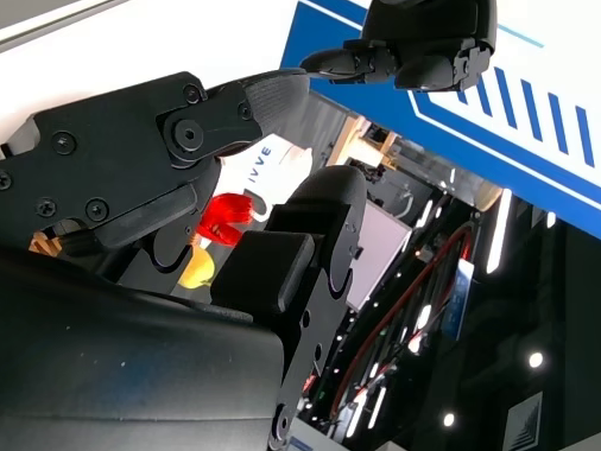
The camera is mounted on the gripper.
Estimate depth: the spot at (586, 7).
I'd estimate 0.886 meters.
distance camera the spot at (407, 349)
Close to 4.614 meters.
Quick one: depth of the spot at (352, 30)?
Its depth is about 1.145 meters.
Estimate the camera's range to the spot at (223, 50).
It's 0.462 meters away.
what depth is the spot at (491, 350) at
That's 3.895 meters.
The spot at (565, 345): more than 2 meters from the lens or not?
Yes
